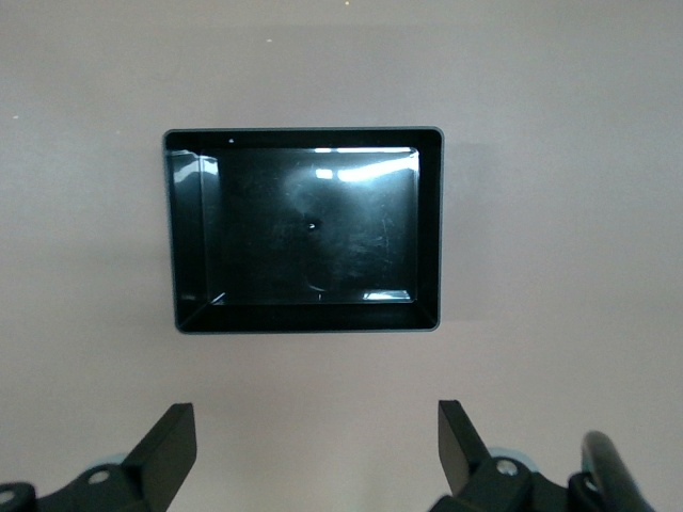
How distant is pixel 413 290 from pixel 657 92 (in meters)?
0.426

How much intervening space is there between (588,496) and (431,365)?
0.531 meters

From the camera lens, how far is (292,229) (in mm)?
584

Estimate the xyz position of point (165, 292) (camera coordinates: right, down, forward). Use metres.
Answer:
(-0.260, 0.051, 0.600)

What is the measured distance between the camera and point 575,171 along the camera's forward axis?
570 millimetres

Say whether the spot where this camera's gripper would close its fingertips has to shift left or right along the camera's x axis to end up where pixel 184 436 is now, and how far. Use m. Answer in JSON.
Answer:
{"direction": "left", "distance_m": 0.044}

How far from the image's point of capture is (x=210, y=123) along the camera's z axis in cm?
56.6

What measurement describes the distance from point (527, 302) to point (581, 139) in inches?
9.38

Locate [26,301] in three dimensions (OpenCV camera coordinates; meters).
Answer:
(-0.468, 0.064, 0.601)

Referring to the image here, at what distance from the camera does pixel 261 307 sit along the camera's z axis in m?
0.586

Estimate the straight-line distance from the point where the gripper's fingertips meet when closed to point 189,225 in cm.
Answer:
42.6

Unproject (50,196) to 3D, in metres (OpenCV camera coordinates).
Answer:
(-0.417, -0.086, 0.580)

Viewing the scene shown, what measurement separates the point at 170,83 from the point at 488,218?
18.75 inches

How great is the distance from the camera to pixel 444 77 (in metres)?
0.555

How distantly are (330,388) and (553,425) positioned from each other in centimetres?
34.3

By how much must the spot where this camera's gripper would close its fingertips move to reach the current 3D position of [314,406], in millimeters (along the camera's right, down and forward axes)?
(-34, 165, 457)

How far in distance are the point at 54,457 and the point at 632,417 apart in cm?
88.6

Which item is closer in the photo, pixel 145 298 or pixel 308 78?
pixel 308 78

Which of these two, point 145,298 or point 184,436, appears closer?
point 184,436

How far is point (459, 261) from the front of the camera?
1.934ft

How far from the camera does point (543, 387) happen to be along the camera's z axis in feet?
2.012

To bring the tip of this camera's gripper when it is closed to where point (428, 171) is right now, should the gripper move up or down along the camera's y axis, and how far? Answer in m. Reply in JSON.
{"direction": "up", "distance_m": 0.170}

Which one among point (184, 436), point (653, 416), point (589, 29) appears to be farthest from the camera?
point (653, 416)

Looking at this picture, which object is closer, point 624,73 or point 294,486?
point 624,73

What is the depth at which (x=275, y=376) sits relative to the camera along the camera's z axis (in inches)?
24.21

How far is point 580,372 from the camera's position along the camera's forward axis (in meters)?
0.610

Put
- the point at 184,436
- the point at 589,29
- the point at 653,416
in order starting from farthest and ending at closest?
the point at 653,416 > the point at 589,29 > the point at 184,436
